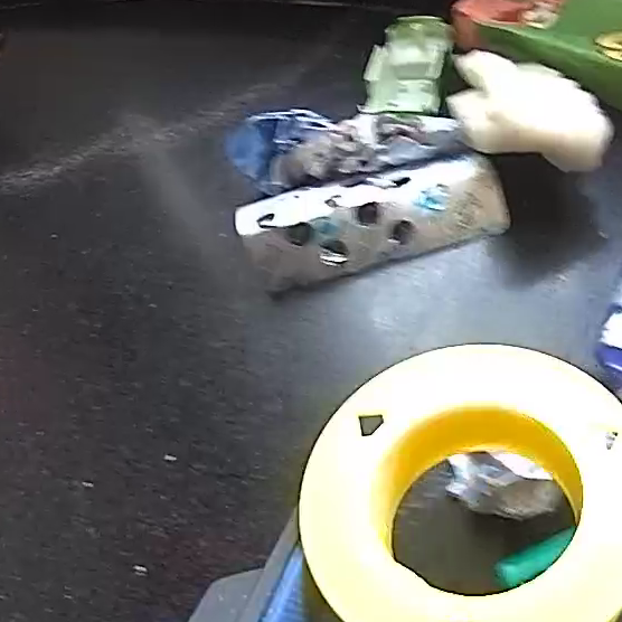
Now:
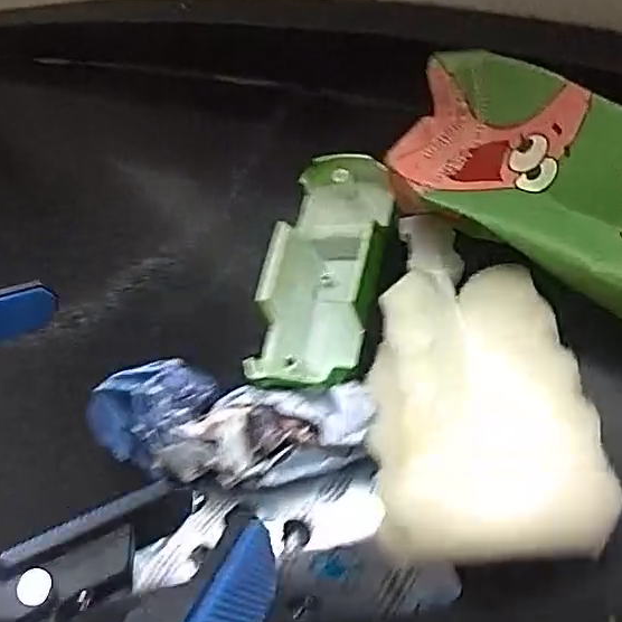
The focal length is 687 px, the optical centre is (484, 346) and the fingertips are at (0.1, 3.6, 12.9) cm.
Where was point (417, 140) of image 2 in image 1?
[470, 2]
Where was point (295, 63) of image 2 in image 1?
out of view
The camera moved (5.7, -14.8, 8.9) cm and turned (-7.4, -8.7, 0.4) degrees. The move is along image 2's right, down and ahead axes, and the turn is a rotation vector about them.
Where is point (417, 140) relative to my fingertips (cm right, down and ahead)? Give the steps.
In image 1: (470, 2)
Lens distortion: too large to triangulate
Depth: about 19.5 cm
Right of the camera: about -2.0 cm
Down from the camera: about -6.1 cm
From the fingertips = (right, down, depth) - fingertips = (-2.0, -6.1, 19.5) - (0.1, 3.6, 12.9) = (-2.1, -9.7, 6.6) cm
Between the fingers? no
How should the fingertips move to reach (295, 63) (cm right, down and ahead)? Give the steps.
In image 1: out of view, so can't triangulate
Depth: about 26.2 cm
Right of the camera: about -7.9 cm
Down from the camera: about -11.8 cm
From the fingertips = (right, down, depth) - fingertips = (-7.9, -11.8, 26.2) - (0.1, 3.6, 12.9) = (-8.0, -15.4, 13.3) cm
Between the fingers? no
